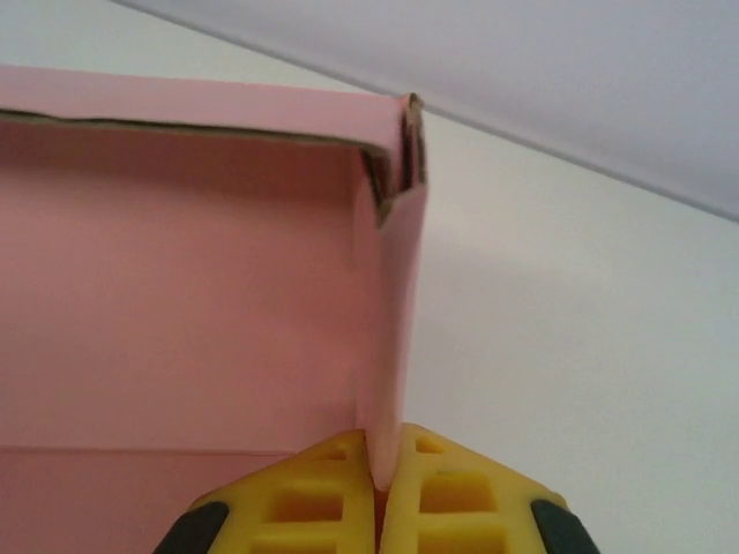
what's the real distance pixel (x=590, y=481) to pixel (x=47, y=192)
11.3 in
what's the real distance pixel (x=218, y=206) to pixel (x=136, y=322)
2.0 in
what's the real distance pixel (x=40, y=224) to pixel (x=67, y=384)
2.4 in
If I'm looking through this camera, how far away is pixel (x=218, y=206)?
5.0 in
